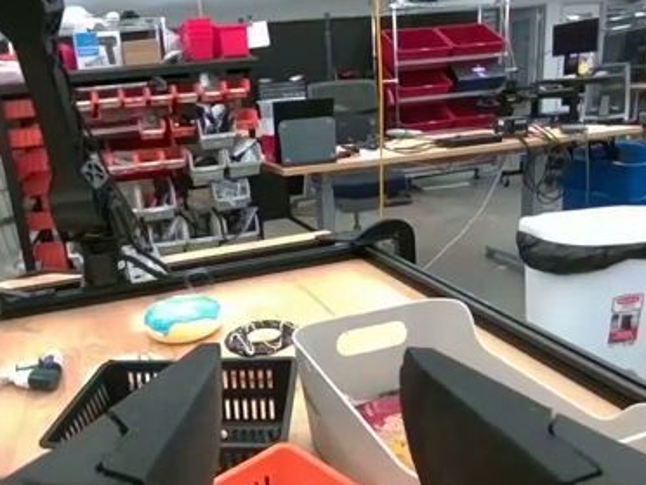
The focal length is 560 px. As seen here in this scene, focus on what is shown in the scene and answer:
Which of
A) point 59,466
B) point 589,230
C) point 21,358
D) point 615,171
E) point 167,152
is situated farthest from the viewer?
point 615,171

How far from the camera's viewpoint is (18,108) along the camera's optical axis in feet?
7.395

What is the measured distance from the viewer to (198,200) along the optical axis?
2.283m

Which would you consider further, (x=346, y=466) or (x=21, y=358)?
(x=21, y=358)

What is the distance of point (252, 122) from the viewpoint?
229.2cm

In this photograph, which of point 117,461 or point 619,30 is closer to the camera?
point 117,461

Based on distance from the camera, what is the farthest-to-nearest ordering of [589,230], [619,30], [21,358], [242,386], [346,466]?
1. [619,30]
2. [589,230]
3. [21,358]
4. [242,386]
5. [346,466]

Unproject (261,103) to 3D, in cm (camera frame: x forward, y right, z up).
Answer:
(237.1, -26.6, 57.8)

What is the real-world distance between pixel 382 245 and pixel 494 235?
2.843 metres

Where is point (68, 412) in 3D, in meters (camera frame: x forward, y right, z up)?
(0.347, -0.167, -0.112)

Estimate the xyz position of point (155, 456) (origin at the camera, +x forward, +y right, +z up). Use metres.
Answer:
(0.060, -0.019, -0.024)

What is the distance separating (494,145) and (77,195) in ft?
7.109

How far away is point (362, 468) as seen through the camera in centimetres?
30.3

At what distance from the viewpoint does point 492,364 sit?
41.0 centimetres

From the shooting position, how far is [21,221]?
7.794 feet

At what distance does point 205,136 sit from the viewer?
2.197 m

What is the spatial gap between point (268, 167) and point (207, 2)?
2756 millimetres

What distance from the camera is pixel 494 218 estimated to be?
389.6 cm

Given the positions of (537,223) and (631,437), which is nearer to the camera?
(631,437)

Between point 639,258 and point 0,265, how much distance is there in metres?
2.528

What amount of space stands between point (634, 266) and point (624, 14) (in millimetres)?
3922

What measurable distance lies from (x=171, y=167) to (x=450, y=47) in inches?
131.89

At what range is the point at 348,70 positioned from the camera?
4.732m
